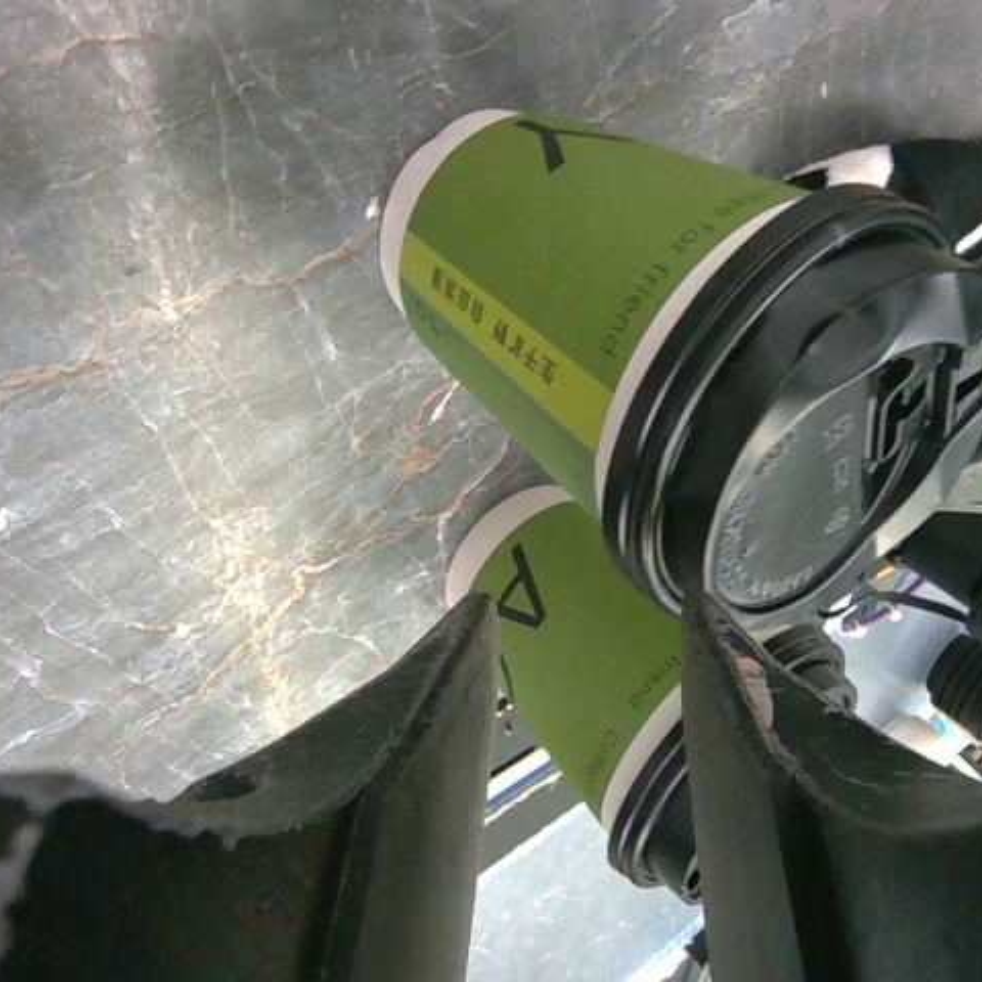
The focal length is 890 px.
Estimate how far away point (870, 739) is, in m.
0.085
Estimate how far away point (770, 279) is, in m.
0.140
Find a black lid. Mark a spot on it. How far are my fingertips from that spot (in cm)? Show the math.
Where the fingertips would meet: pixel (586, 605), depth ~ 14.9 cm
Black lid: pixel (815, 397), depth ~ 14.0 cm
Ahead = object depth - fingertip depth = 14.0 - 14.9 = -0.9 cm
Right of the fingertips ~ 3.6 cm
Down from the fingertips ~ -3.4 cm
Total distance = sqrt(ahead**2 + right**2 + down**2) = sqrt((-0.9)**2 + 3.6**2 + (-3.4)**2) = 5.0 cm
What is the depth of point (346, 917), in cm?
6.0
